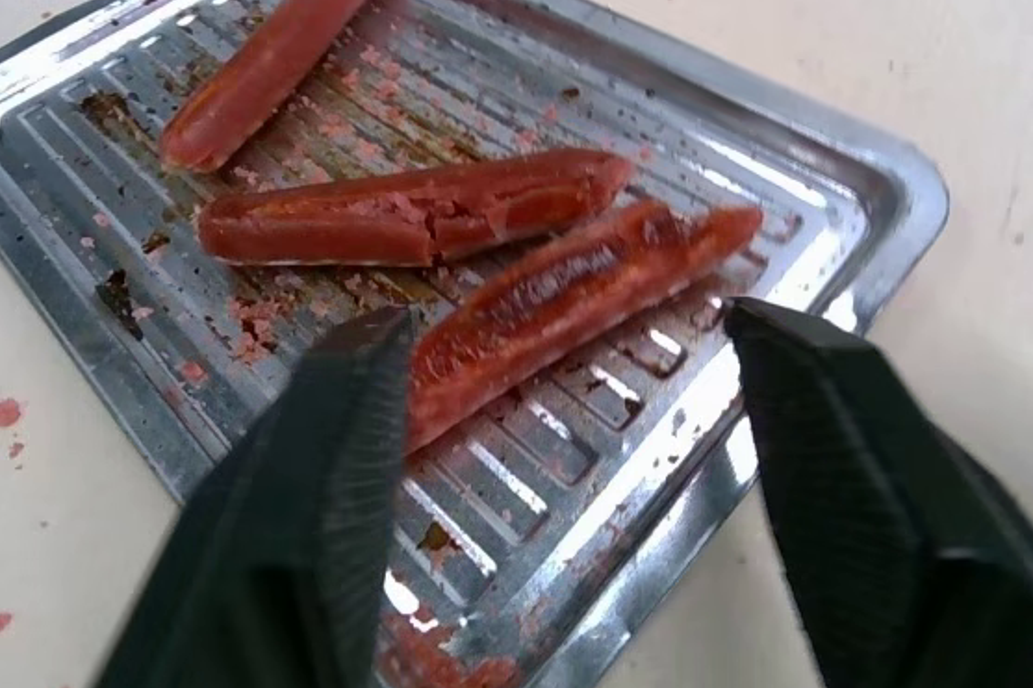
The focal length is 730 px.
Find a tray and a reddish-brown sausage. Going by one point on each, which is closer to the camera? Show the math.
Tray: pixel (551, 518), depth ≈ 12.1 cm
Reddish-brown sausage: pixel (238, 101), depth ≈ 17.6 cm
Comparison: 12.1 < 17.6
Closer: tray
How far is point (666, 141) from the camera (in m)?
0.162
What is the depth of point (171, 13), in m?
0.222
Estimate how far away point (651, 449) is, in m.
0.125
